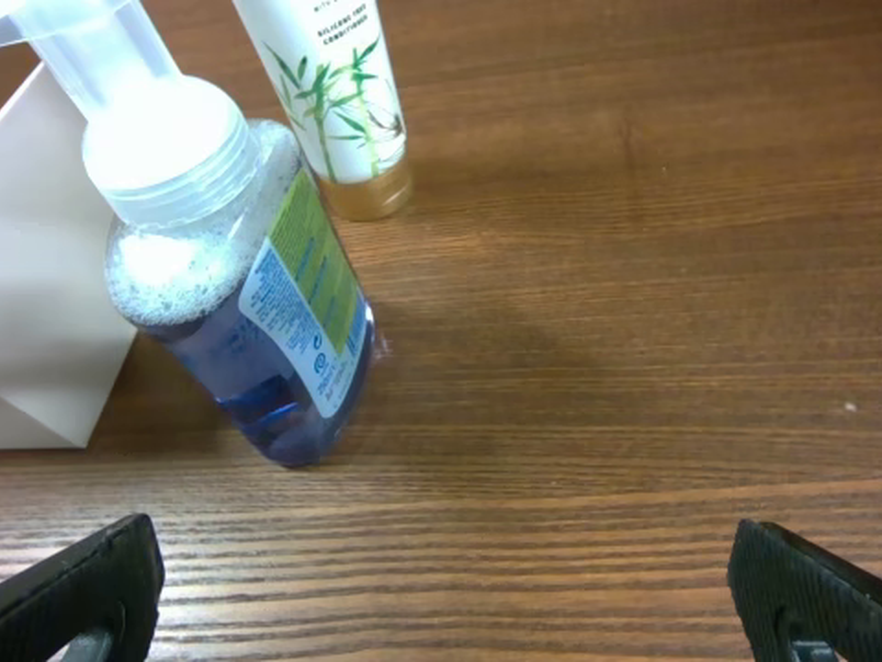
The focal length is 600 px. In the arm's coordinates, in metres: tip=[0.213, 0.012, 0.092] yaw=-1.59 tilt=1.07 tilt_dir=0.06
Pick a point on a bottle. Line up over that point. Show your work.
Bottle: pixel (316, 37)
Where the gripper would land: (511, 654)
Error right in the image ≈ -0.061 m
Error up in the image ≈ 0.202 m
Image right, in the arm's axes = (cos(yaw), sin(yaw)) = (cos(-1.59), sin(-1.59)) = (-0.019, -1.000)
Image up, in the arm's axes = (-sin(yaw), cos(yaw)) = (1.000, -0.019)
Move = error right * image right + error up * image up = -0.061 * (-0.019, -1.000) + 0.202 * (1.000, -0.019) = (0.203, 0.057) m
New position = tip + move = (0.213, 0.012) + (0.203, 0.057) = (0.416, 0.069) m
Distance to move = sqrt(0.203^2 + 0.057^2) = 0.211 m
Lined up to begin with (within 0.02 m)? 0.211 >= 0.02, so no
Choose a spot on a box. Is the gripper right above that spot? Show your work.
Box: pixel (2, 330)
Where the gripper would land: (511, 654)
Error right in the image ≈ -0.165 m
Error up in the image ≈ 0.090 m
Image right, in the arm's axes = (cos(yaw), sin(yaw)) = (cos(-1.59), sin(-1.59)) = (-0.019, -1.000)
Image up, in the arm's axes = (-sin(yaw), cos(yaw)) = (1.000, -0.019)
Move = error right * image right + error up * image up = -0.165 * (-0.019, -1.000) + 0.090 * (1.000, -0.019) = (0.093, 0.163) m
New position = tip + move = (0.213, 0.012) + (0.093, 0.163) = (0.306, 0.175) m
Distance to move = sqrt(0.093^2 + 0.163^2) = 0.188 m
Lined up (within 0.02 m)? 0.188 >= 0.02, so no
